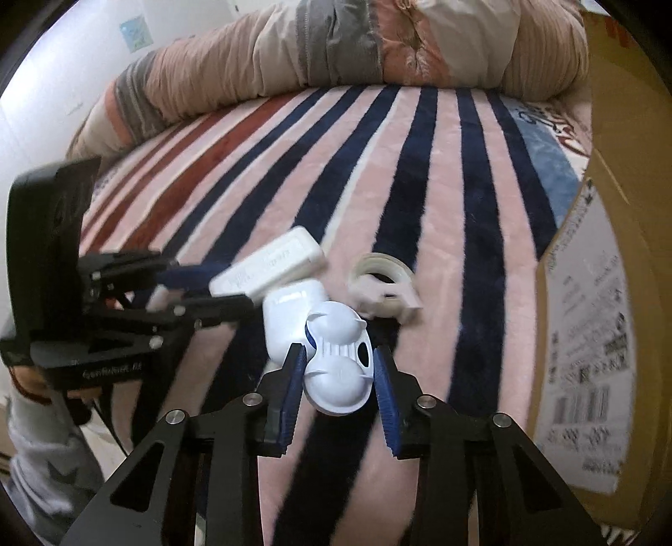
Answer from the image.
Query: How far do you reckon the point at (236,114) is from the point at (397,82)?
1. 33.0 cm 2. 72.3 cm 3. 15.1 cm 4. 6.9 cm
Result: 1
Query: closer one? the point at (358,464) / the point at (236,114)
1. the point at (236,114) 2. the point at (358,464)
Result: 2
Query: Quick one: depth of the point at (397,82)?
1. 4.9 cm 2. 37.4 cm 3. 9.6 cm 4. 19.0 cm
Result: 2
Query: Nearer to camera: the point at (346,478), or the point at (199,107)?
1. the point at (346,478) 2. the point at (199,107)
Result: 1
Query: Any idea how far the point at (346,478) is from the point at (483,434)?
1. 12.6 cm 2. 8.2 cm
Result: 2
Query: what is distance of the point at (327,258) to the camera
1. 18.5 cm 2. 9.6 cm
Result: 1
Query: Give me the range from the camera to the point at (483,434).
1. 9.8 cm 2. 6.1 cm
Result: 2
